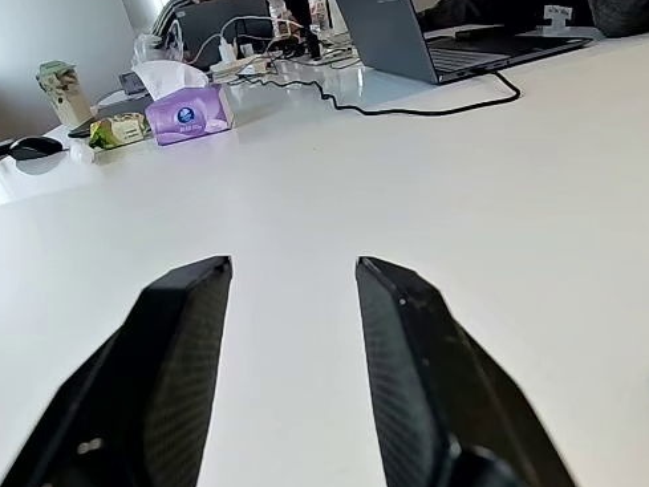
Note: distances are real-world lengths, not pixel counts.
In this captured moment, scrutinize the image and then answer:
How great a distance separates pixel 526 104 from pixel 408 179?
0.690ft

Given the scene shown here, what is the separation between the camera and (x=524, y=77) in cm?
55.4

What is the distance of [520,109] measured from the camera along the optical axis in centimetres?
45.5

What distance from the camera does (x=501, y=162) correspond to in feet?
1.150

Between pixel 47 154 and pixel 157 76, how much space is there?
0.316 m

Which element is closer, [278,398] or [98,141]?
[278,398]

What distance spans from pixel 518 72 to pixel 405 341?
0.639 meters

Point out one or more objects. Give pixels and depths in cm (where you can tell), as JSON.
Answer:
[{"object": "laptop", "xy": [388, 9]}, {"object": "black cable", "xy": [409, 112]}, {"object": "purple tissue box", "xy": [187, 117], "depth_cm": 64.8}]

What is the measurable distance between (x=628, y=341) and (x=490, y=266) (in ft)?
0.245

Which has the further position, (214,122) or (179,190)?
(214,122)

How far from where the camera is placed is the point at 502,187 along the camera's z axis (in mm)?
312

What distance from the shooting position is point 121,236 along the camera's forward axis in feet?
1.231

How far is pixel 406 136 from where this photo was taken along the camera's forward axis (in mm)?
457

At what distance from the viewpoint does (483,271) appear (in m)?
0.232

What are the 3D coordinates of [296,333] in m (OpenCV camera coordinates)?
(-0.015, 0.049, 0.216)

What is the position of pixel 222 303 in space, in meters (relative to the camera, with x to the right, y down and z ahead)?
(-0.024, 0.014, 0.092)

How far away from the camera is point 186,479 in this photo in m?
0.068

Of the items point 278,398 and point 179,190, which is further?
point 179,190
